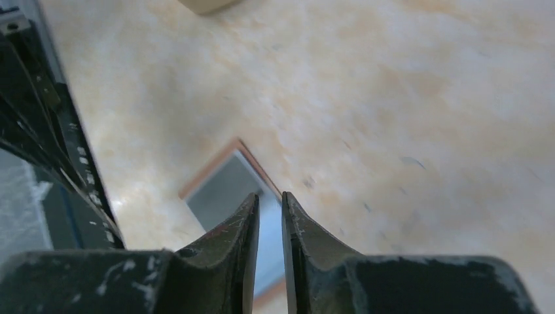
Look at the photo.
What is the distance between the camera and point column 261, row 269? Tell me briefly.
Point column 261, row 269 sits 11 inches from the camera.
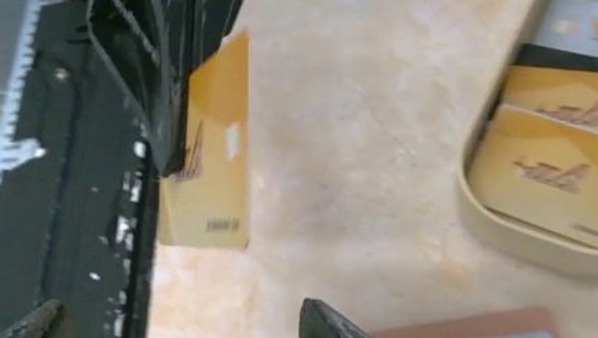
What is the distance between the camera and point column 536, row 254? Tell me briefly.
Point column 536, row 254 sits 12 inches from the camera.
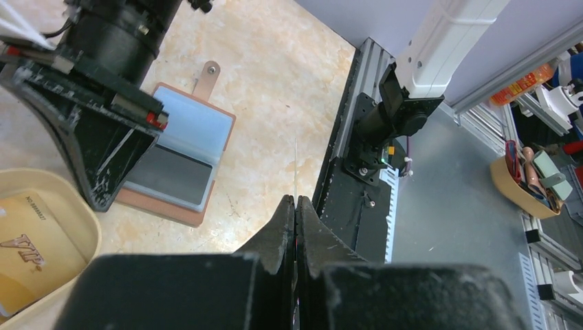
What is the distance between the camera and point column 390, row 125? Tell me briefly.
Point column 390, row 125 sits 18 inches from the camera.
